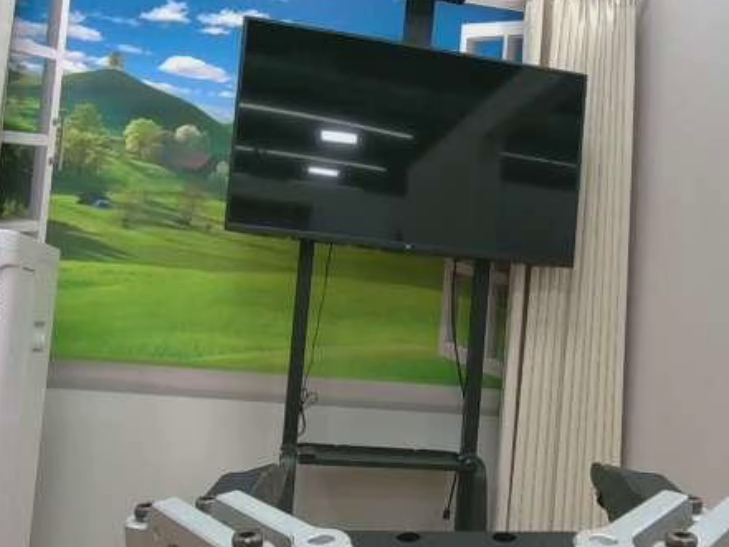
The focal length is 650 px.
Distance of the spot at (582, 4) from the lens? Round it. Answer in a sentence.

The picture puts the spot at (582, 4) at a depth of 201 cm.

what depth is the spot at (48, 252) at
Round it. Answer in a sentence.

The spot at (48, 252) has a depth from the camera of 158 cm.

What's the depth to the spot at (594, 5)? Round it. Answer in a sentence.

The range from the camera to the spot at (594, 5) is 201 cm.

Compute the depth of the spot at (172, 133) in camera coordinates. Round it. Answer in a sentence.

The distance from the camera to the spot at (172, 133) is 197 cm.

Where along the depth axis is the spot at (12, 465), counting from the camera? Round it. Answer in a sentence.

From the viewpoint of this photo, the spot at (12, 465) is 146 cm away.

